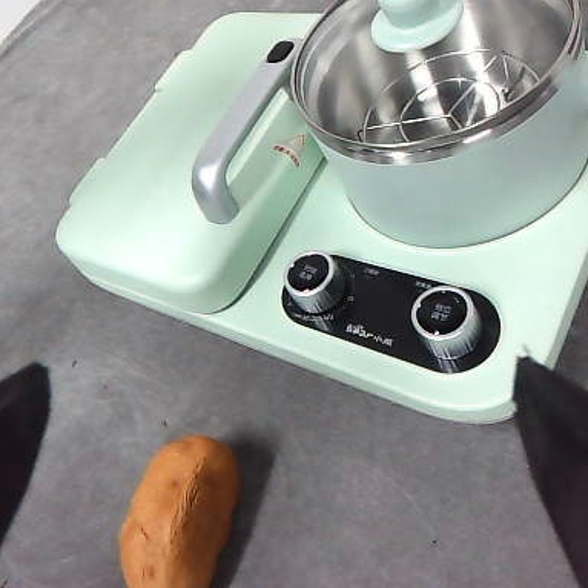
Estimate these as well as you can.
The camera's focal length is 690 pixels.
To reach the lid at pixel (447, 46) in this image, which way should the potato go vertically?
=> Up
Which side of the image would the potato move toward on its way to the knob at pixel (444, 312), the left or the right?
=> Right
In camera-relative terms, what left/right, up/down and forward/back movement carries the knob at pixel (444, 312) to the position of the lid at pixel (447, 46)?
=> 0.5 cm to the right, then 14.3 cm up, then 1.6 cm forward
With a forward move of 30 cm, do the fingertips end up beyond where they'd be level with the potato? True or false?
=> True
